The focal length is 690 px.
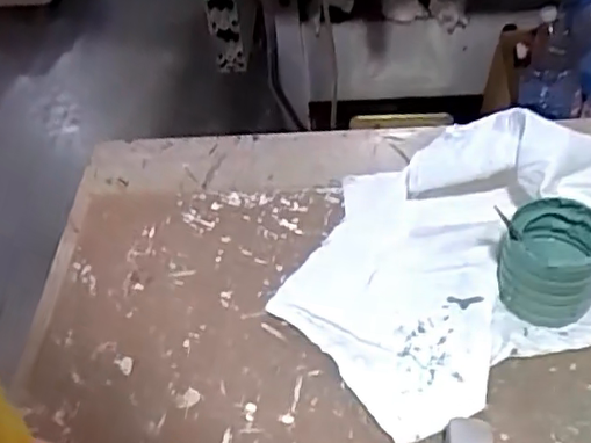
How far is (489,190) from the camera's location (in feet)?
1.780

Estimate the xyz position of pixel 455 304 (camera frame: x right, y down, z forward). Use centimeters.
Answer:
(11.1, 5.8, 47.7)

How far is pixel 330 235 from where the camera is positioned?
1.746 ft

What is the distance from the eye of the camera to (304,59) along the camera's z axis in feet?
5.664

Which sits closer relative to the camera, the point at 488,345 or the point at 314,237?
the point at 488,345

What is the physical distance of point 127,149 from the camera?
67.4 centimetres

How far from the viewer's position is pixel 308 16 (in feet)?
5.573

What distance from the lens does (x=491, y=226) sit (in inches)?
20.14

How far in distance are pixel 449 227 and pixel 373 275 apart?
7.4cm

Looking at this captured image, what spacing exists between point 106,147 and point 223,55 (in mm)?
762

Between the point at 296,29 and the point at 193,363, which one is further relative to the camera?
the point at 296,29

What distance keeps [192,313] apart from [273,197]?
130mm

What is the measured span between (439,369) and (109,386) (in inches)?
8.69

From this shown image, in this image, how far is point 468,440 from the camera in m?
0.380

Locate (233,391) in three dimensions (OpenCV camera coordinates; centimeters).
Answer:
(-4.0, 11.2, 45.8)

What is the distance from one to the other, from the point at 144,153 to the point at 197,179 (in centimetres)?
7.0

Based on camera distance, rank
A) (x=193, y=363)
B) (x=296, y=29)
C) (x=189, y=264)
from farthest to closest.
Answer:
(x=296, y=29) > (x=189, y=264) > (x=193, y=363)

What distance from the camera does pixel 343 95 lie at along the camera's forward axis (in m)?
1.700

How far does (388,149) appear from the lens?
64.5 cm

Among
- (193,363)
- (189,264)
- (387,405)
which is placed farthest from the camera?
(189,264)

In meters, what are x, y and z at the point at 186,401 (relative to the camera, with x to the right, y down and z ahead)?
(-0.071, 0.118, 0.459)

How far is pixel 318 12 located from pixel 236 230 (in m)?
1.159

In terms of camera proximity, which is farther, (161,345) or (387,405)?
(161,345)
